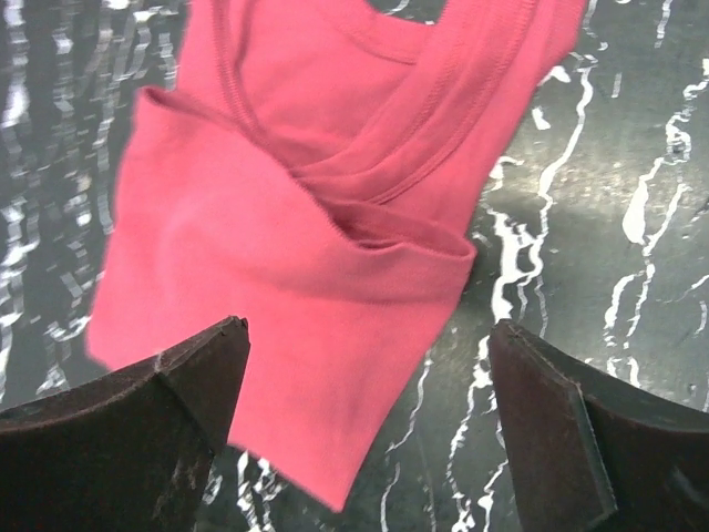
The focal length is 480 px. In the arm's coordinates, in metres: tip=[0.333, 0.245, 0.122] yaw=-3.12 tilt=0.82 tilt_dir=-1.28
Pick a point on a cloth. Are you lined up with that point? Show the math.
Cloth: pixel (309, 157)
Spot straight below the gripper: (419, 293)
Gap right in the image ≈ -0.063 m
Gap up in the image ≈ 0.068 m
Image right, in the arm's axes = (cos(yaw), sin(yaw)) = (cos(-3.12), sin(-3.12)) = (-1.000, -0.022)
Image up, in the arm's axes = (-sin(yaw), cos(yaw)) = (0.022, -1.000)
Move = gap right × image right + gap up × image up = -0.063 × (-1.000, -0.022) + 0.068 × (0.022, -1.000) = (0.064, -0.067) m
New position = tip + move = (0.333, 0.245) + (0.064, -0.067) = (0.397, 0.178) m
Length of the move = √(0.064² + (-0.067)²) = 0.093 m
Lined up (within 0.02 m)? 0.093 ≥ 0.02, so no
